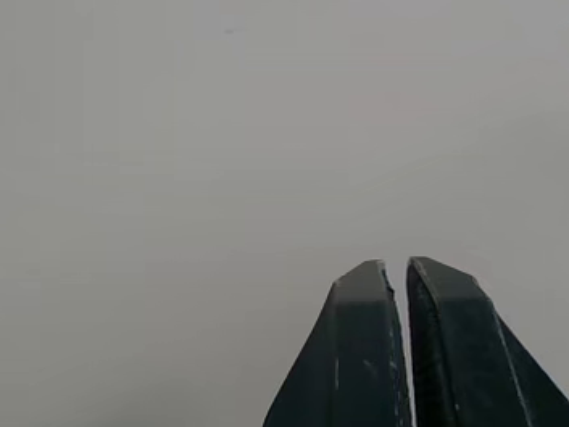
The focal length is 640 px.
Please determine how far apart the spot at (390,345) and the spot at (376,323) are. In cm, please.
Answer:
0.4 cm.
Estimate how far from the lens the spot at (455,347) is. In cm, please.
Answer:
7.0 cm.
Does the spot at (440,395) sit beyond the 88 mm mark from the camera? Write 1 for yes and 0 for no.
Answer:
0
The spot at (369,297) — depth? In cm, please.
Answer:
8.0 cm.
